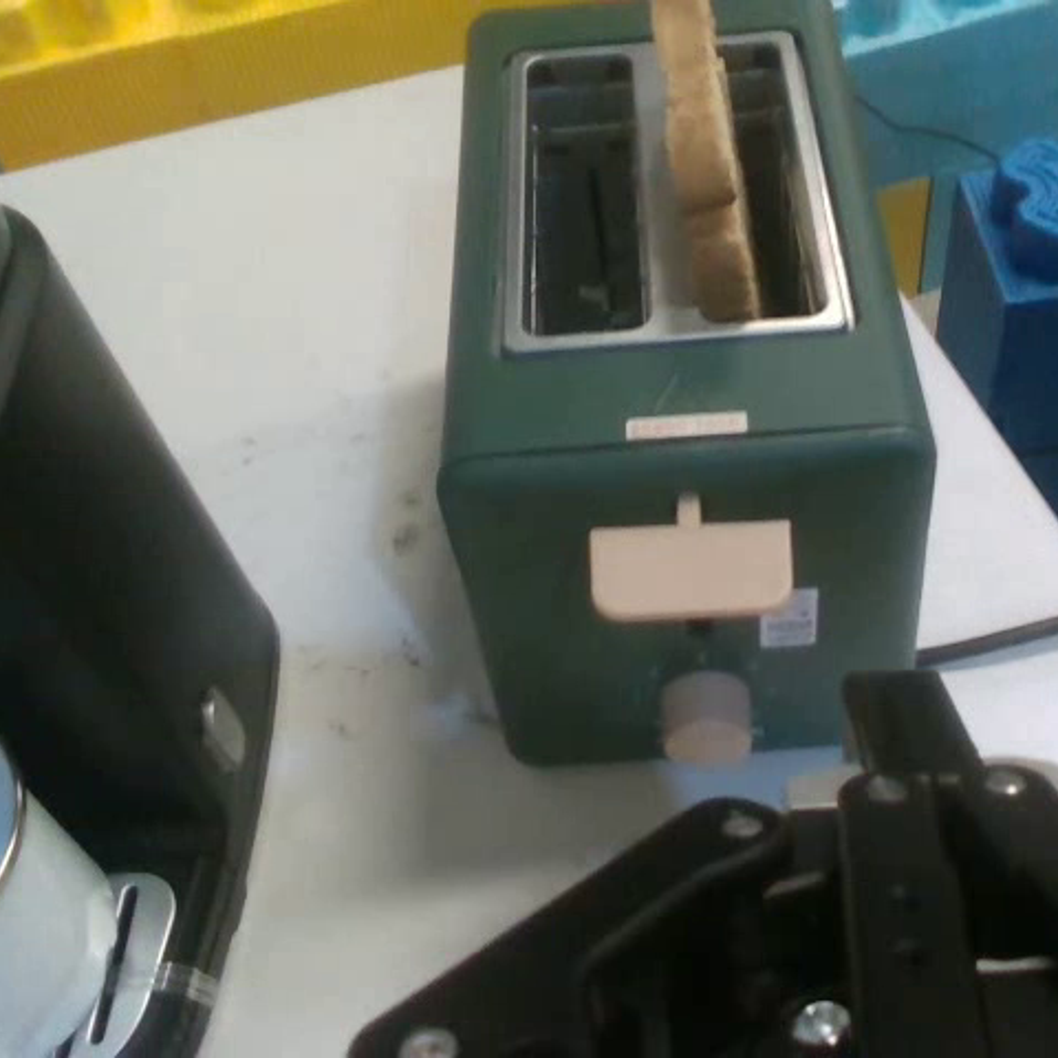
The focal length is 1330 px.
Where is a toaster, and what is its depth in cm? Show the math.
Location: (691, 400)
Edges: (447, 388), (918, 373)
Apparent size = √((918 − 447)² + (388 − 373)²) = 471 px
True size ≈ 12.1 cm
Distance = focal length × true size ÷ apparent size = 1330 × 12.1 ÷ 471 = 34.2 cm
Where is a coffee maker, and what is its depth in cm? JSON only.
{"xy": [84, 620], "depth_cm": 34.6}
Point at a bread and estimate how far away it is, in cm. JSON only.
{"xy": [708, 155], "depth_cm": 33.3}
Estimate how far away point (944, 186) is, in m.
1.274
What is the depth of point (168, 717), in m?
0.385
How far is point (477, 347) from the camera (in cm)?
35.1
